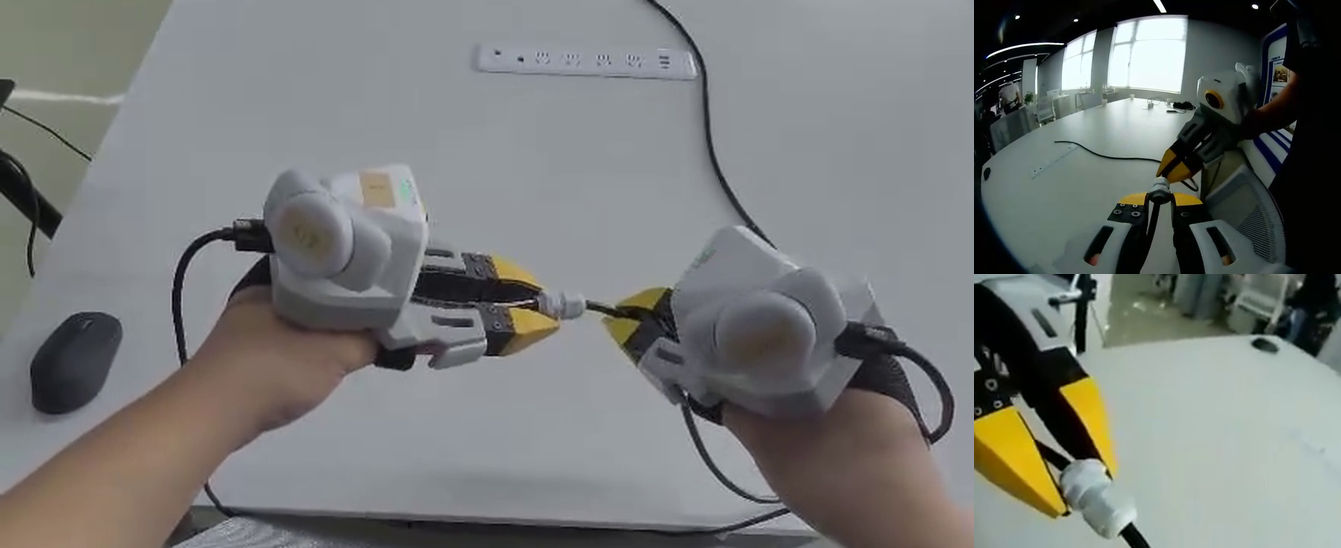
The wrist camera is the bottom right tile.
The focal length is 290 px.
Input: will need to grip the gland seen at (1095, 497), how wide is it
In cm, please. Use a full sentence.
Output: For the gland seen at (1095, 497), the width is 1.7cm.
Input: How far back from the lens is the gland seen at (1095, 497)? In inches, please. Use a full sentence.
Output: The estimated depth of the gland seen at (1095, 497) from the camera is 4.0in.
